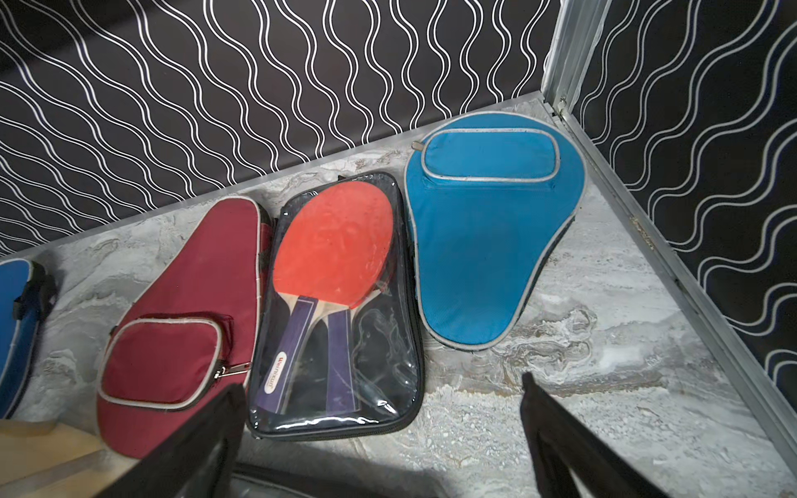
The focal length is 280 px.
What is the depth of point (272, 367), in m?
0.27
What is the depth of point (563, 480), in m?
0.08
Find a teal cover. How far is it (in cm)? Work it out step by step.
Pixel: (483, 241)
Opposite edges: (412, 239), (572, 220)
Span in the image = √((572 - 412)² + (239 - 220)²) = 161 px
Physical span ≈ 16.1 cm
Distance = focal length × physical span / span in the image = 280 × 16.1 / 161 = 28.0 cm
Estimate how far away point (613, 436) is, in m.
0.22
